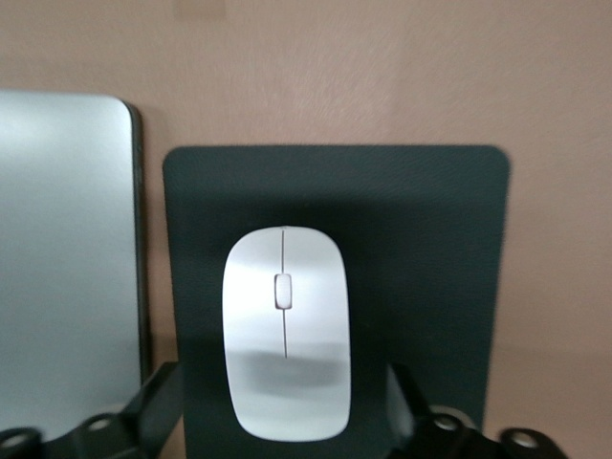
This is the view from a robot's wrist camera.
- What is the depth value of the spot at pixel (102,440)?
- The z-distance from the camera to the spot at pixel (102,440) is 101 mm.
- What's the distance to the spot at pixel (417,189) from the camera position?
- The distance from the camera to the spot at pixel (417,189) is 171 mm.
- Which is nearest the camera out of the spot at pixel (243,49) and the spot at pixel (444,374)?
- Between the spot at pixel (444,374) and the spot at pixel (243,49), the nearer to the camera turns out to be the spot at pixel (243,49).
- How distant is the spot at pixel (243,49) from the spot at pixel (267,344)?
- The direct distance between the spot at pixel (267,344) and the spot at pixel (243,49) works out to 134 mm.
